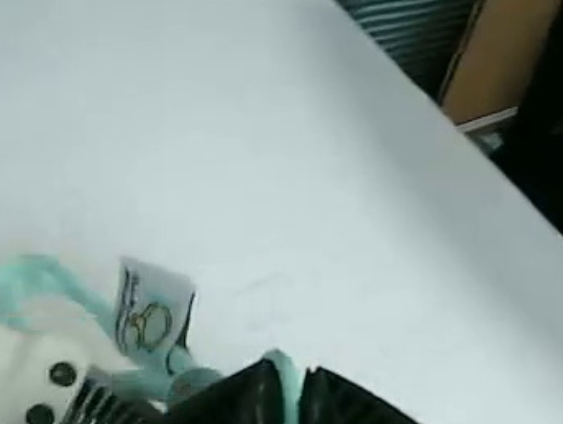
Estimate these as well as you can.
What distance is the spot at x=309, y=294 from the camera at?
I'd estimate 45.0 cm.
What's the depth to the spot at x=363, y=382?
The spot at x=363, y=382 sits about 42.1 cm away.
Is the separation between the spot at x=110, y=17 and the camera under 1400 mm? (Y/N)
Y
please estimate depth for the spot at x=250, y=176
About 49.9 cm.
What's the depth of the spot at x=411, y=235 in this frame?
Approximately 50.8 cm.
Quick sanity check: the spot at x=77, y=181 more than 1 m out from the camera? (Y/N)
N
